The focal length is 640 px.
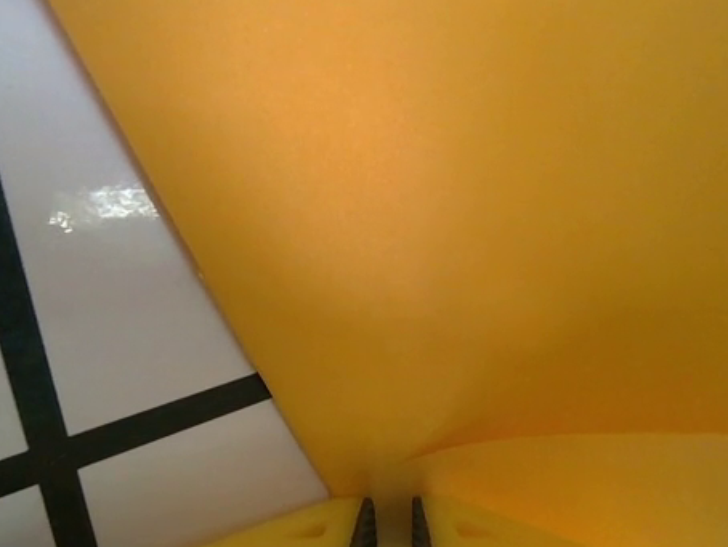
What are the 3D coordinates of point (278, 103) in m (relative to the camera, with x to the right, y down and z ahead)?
(-0.010, -0.020, 0.074)

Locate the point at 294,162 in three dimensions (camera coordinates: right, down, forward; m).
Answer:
(-0.008, -0.013, 0.076)

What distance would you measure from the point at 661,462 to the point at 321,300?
0.218ft

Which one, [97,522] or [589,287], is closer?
[97,522]

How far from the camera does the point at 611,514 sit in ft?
0.34

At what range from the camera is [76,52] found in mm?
65

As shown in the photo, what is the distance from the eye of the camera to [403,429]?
0.09 m

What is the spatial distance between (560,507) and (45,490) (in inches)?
3.00

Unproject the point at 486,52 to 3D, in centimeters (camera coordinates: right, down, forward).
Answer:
(1.6, -2.8, 8.2)

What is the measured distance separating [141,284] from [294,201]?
0.02 metres

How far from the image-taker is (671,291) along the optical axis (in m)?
0.10

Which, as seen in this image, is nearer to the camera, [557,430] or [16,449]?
[16,449]

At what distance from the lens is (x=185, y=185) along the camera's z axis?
0.07 meters

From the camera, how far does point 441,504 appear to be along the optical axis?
0.08 m

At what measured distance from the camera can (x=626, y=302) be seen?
9.6 cm

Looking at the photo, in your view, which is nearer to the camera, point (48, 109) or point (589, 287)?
point (48, 109)

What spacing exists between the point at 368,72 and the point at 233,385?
1.64 inches

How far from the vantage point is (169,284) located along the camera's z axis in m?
0.07

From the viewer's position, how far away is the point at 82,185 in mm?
67

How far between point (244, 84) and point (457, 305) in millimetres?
41

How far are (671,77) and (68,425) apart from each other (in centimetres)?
9.0
